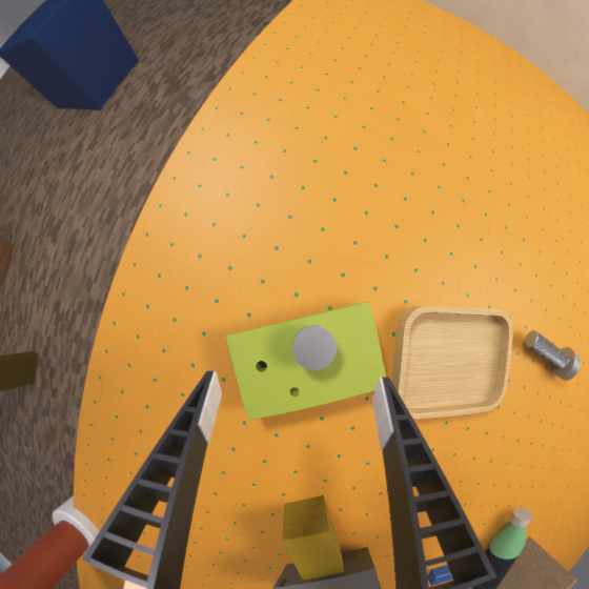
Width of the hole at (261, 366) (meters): 0.009
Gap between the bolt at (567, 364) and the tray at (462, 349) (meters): 0.029
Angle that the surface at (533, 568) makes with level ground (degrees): 90
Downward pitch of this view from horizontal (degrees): 87
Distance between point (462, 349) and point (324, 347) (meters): 0.152
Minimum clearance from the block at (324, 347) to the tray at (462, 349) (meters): 0.015
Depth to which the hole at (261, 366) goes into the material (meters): 0.017
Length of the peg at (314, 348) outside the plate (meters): 0.020
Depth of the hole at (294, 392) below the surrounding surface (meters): 0.006
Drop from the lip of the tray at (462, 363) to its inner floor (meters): 0.014
